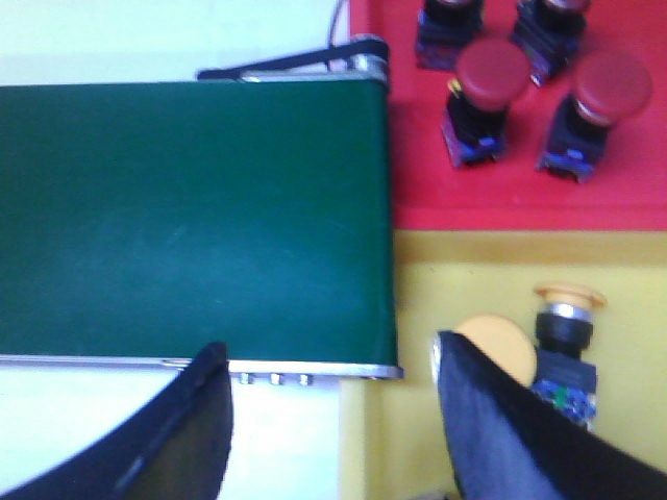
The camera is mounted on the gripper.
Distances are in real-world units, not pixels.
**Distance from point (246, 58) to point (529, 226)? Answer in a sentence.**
The 3D distance between point (529, 226) and point (246, 58) comes to 22.9cm.

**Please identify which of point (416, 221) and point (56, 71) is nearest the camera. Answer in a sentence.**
Comparing point (416, 221) with point (56, 71), the nearer to the camera is point (416, 221).

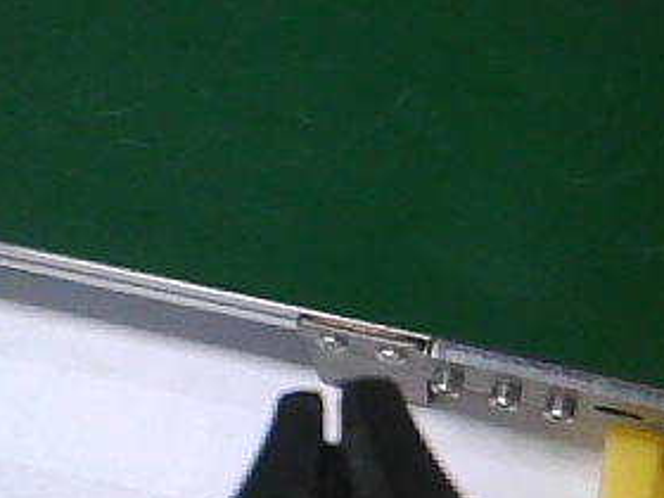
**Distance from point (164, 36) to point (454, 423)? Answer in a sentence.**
The 3D distance between point (454, 423) and point (164, 36) comes to 14.3cm.

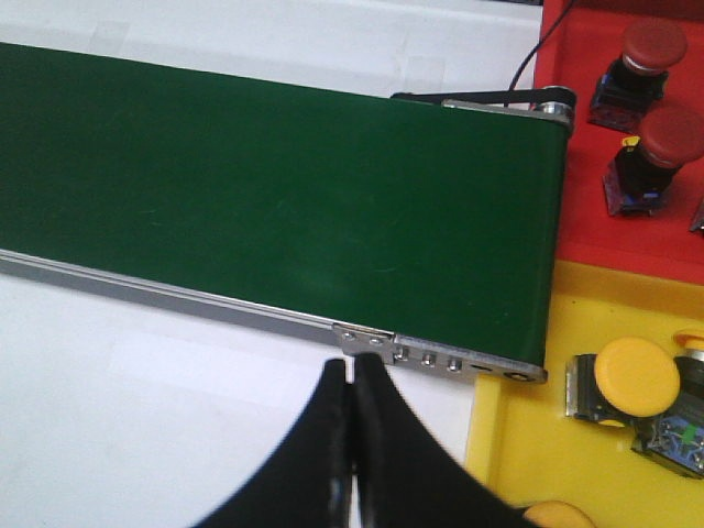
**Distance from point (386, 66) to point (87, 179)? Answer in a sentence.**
The 3D distance between point (87, 179) and point (386, 66) comes to 24.3cm.

